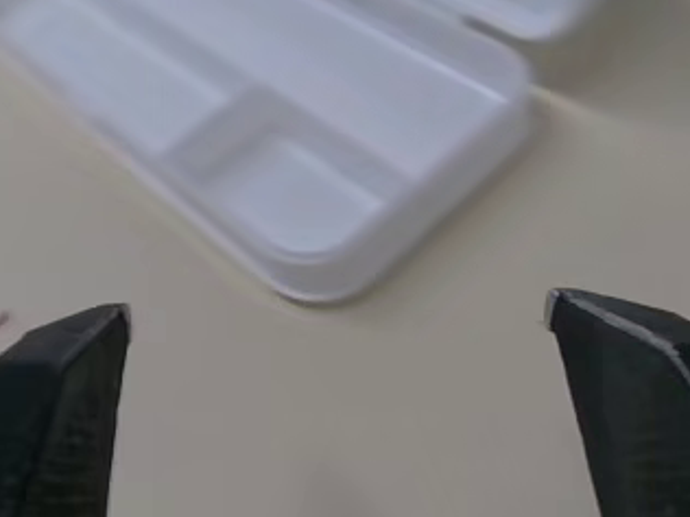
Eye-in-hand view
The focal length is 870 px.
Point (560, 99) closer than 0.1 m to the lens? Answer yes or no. No.
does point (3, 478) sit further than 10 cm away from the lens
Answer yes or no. No.
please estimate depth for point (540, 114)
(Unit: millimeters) 242 mm.
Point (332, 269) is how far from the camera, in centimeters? 20.3 cm.
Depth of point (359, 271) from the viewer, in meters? 0.206 m.
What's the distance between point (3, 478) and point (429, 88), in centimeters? 20.3 cm.
